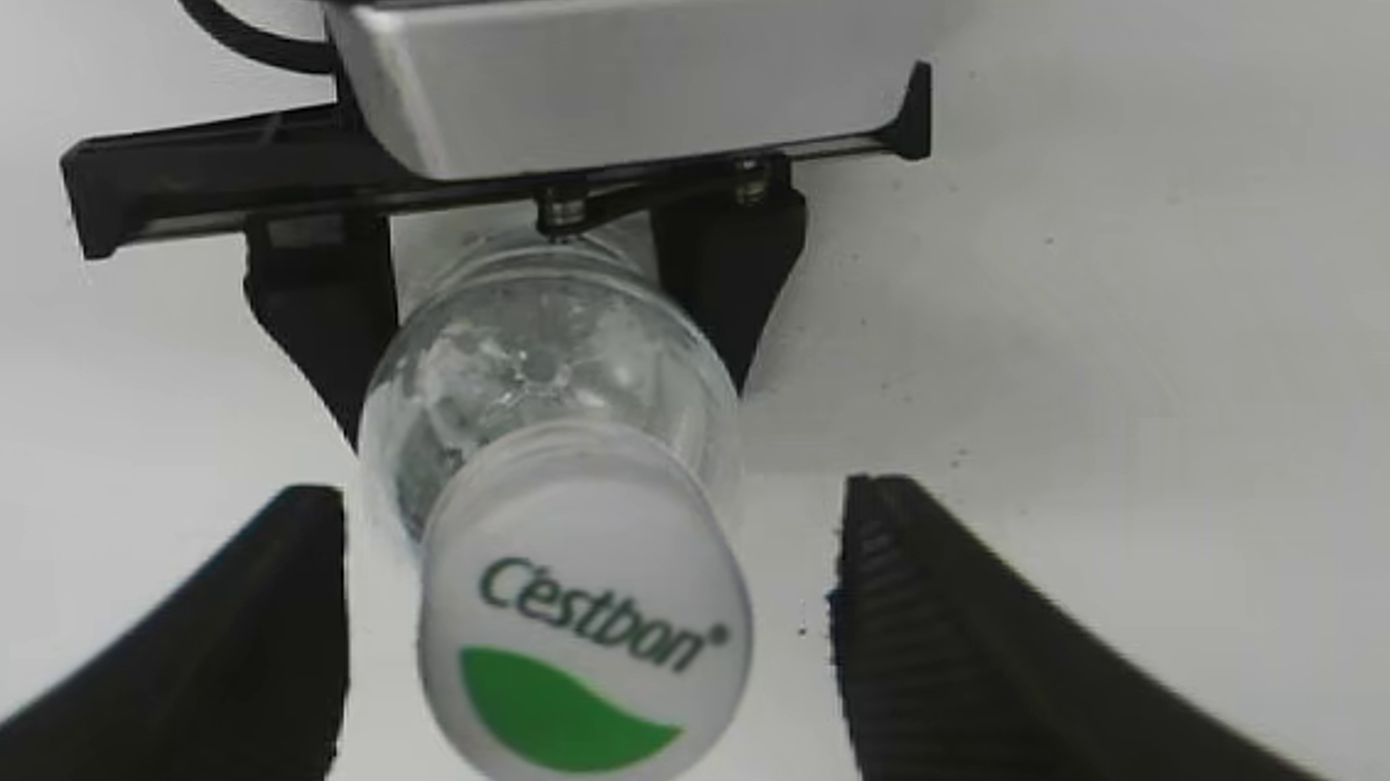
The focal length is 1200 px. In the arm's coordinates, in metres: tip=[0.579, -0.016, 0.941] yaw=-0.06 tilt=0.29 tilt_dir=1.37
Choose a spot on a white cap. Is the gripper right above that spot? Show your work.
White cap: at (583, 654)
Where the gripper would land: (598, 571)
Gap right in the image ~ -0.002 m
Gap up in the image ~ -0.002 m
Image right, in the arm's axes = (cos(yaw), sin(yaw)) = (cos(-0.06), sin(-0.06)) = (0.998, -0.060)
Image up, in the arm's axes = (-sin(yaw), cos(yaw)) = (0.060, 0.998)
Move = gap right * image right + gap up * image up = -0.002 * (0.998, -0.060) + (-0.002) * (0.060, 0.998) = (-0.002, -0.002) m
Target = tip + move = (0.579, -0.016) + (-0.002, -0.002) = (0.577, -0.018) m
Length of the move = sqrt((-0.002)**2 + (-0.002)**2) = 0.003 m
Lined up (within 0.02 m)? 0.003 < 0.02, so yes
